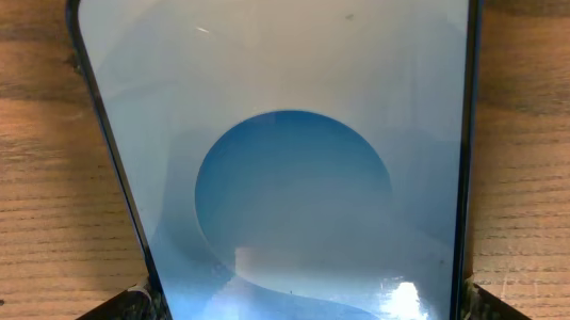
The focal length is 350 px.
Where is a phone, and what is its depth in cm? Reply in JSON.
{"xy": [283, 94], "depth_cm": 7.1}
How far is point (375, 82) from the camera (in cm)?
7.0
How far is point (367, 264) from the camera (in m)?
0.09
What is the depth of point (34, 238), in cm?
9.1
